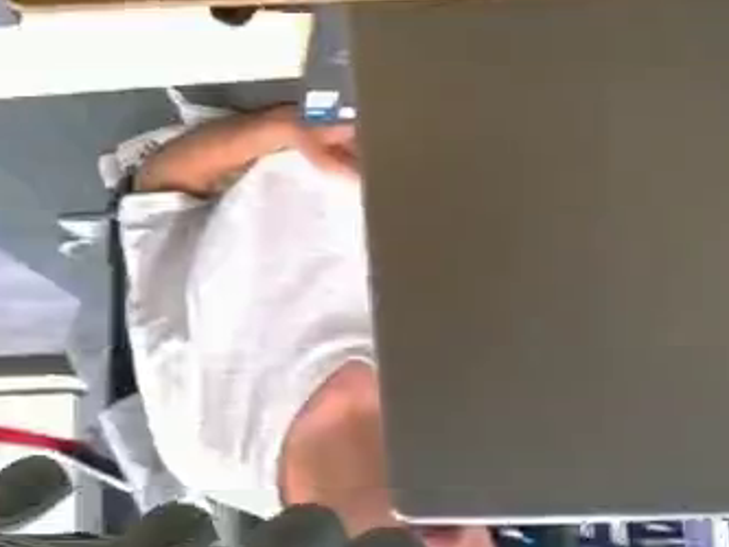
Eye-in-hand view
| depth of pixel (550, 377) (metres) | 0.297 |
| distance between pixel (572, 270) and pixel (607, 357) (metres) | 0.030 |
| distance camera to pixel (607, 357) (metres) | 0.302 |
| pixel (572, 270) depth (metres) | 0.315 |
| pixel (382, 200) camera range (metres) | 0.322 |
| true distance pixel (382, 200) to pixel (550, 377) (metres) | 0.078 |
